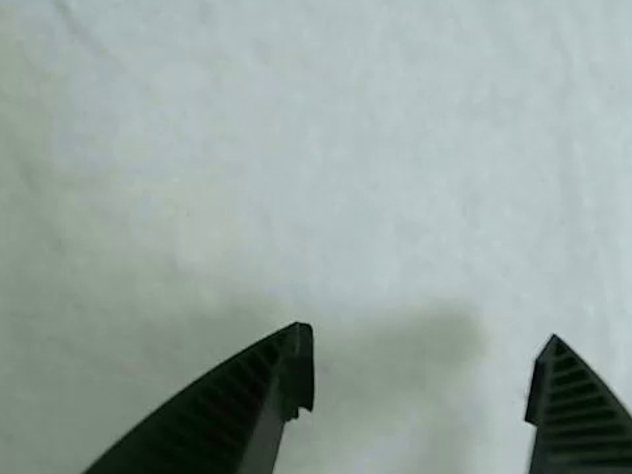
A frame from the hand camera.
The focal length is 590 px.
The real-world distance between the point at column 542, row 19 and the point at column 242, row 4 is approximately seven centimetres.
By my estimate, the point at column 381, row 398 is thirteen centimetres from the camera.
Looking through the camera, the point at column 172, row 90 is about fourteen centimetres away.
Along the camera's viewing axis, the point at column 310, row 45 is fourteen centimetres out.
The real-world distance between the point at column 471, row 396 and the point at column 172, row 90 is approximately ten centimetres.
The camera sees the point at column 542, row 19 at a depth of fourteen centimetres.
The camera sees the point at column 321, row 398 at a depth of thirteen centimetres.
